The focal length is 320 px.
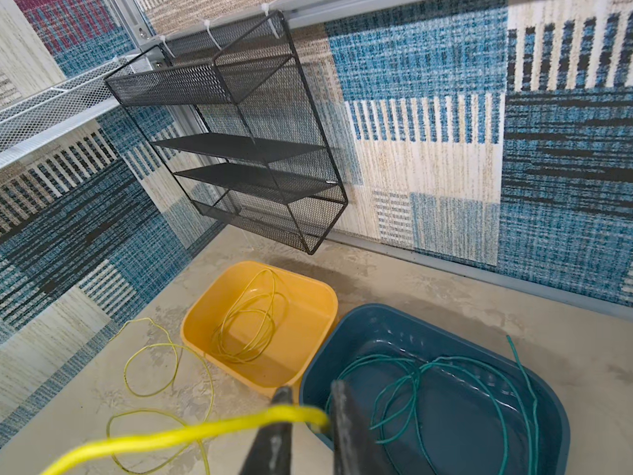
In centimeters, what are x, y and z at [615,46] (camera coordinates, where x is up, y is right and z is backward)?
(15.8, 26.3, -28.1)

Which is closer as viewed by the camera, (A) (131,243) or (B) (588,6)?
(B) (588,6)

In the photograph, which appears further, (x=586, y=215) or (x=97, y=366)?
(x=97, y=366)

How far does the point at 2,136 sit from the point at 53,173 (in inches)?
4.77

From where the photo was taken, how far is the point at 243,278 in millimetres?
595

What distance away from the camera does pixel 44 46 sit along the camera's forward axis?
53.6 centimetres

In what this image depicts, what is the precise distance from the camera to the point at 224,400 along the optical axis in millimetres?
482

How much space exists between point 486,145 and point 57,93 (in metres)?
0.67

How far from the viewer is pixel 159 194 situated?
0.74 meters

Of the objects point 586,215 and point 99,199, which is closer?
point 586,215

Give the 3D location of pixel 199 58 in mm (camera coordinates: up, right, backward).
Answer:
(284, -197, -534)

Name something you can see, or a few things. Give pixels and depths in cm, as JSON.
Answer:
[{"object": "yellow bin", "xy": [200, 317], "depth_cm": 55.0}, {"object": "teal bin", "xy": [557, 436], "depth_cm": 29.2}]

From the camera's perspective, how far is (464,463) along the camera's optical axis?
347mm

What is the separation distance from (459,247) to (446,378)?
0.673ft

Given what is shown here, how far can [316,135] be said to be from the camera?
55.8cm

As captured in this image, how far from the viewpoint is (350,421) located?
0.08 m

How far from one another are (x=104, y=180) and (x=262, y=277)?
38.1cm

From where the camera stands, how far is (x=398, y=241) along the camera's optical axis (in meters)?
0.60
